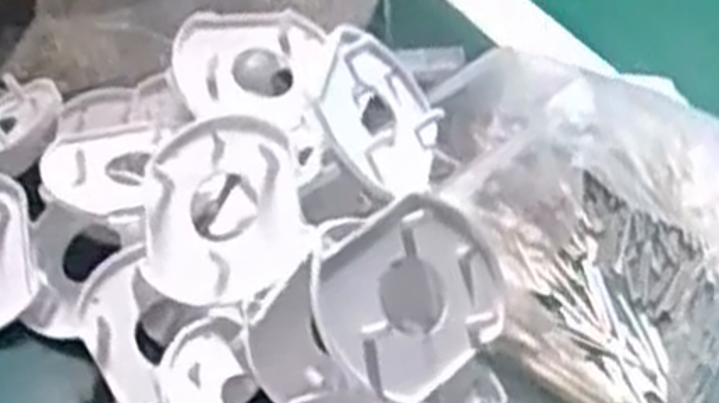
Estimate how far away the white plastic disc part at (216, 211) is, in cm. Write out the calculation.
Edge pixels: (224, 115), (224, 306)
True span ≈ 6.7 cm
Span in the image = 306 - 115 = 191 px
Focal length ≈ 1260 px
Distance = focal length × true span / span in the image = 1260 × 6.7 / 191 = 44.2 cm
